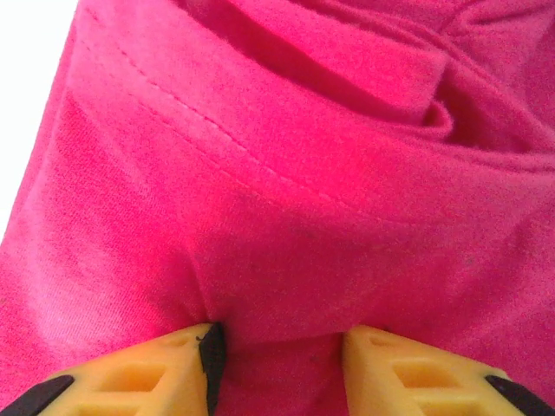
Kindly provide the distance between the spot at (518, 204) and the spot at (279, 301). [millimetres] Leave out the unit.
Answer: 58
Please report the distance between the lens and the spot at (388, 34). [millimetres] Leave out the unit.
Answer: 71
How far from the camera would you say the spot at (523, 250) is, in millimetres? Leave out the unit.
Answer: 85
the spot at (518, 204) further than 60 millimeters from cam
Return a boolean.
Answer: true
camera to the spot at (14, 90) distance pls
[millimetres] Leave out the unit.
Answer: 93
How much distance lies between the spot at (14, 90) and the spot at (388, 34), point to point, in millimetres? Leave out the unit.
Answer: 98
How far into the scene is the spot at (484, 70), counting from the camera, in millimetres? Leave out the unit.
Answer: 75
